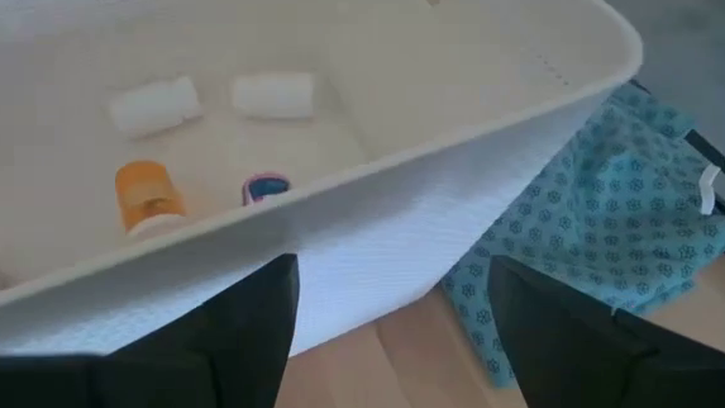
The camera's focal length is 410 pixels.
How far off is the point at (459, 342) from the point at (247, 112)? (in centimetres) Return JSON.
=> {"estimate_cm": 25.6}
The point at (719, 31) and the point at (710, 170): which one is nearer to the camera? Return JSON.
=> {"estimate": "point at (710, 170)"}
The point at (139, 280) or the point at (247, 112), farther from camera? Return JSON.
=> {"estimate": "point at (247, 112)"}
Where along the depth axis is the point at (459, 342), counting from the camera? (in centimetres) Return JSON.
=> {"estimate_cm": 29.0}
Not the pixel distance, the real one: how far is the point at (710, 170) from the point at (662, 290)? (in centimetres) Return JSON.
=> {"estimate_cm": 12.6}
